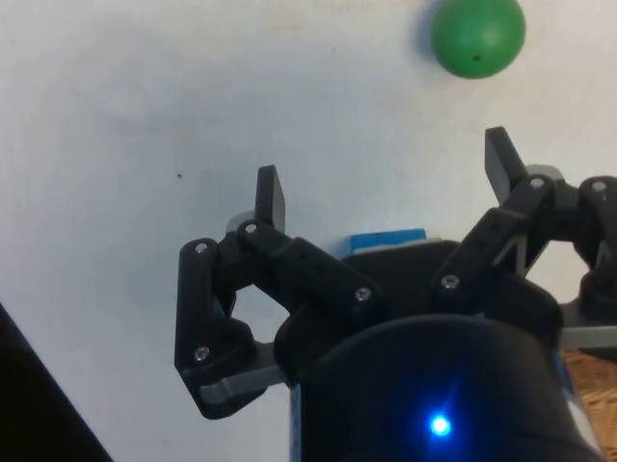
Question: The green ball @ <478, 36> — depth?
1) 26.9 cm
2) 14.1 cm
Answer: 1)

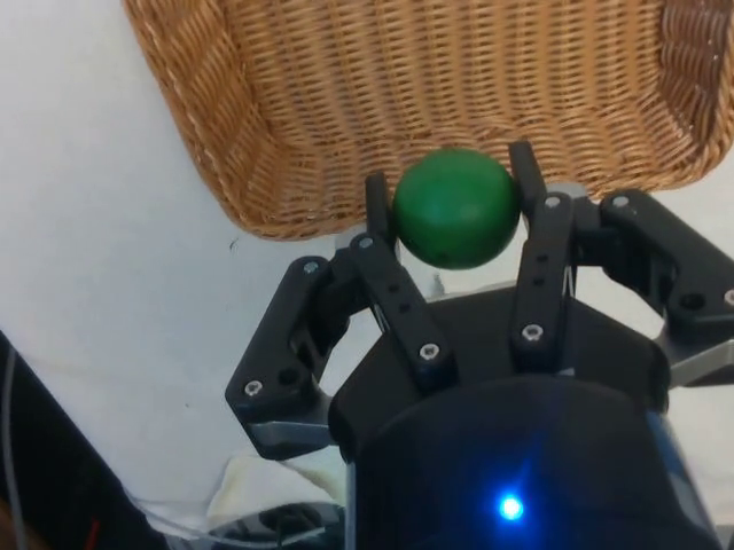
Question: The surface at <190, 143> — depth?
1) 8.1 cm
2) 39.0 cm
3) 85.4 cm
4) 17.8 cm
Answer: 2)

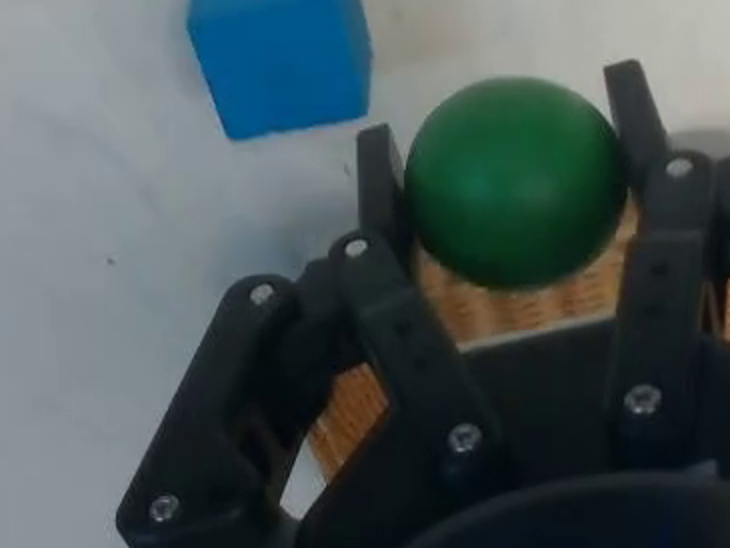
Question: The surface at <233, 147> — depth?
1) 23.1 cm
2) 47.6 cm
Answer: 2)

